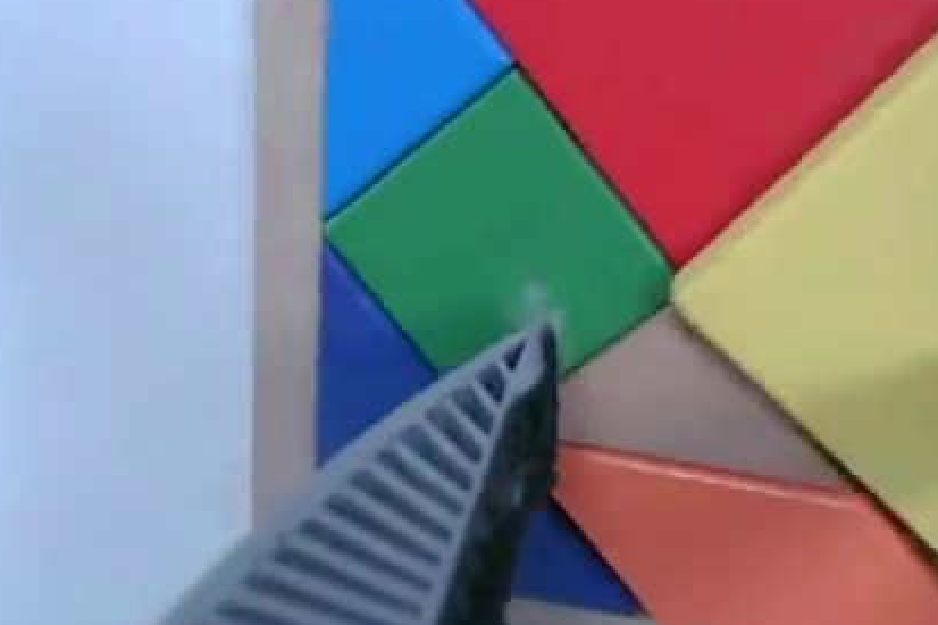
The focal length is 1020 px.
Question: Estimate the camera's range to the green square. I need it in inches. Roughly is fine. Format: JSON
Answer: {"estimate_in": 5}

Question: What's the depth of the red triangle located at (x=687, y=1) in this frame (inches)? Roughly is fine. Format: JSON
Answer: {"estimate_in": 5}

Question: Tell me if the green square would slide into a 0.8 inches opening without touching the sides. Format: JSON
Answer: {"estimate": false}

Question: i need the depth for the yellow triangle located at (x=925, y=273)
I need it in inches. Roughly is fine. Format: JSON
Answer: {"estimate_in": 5}

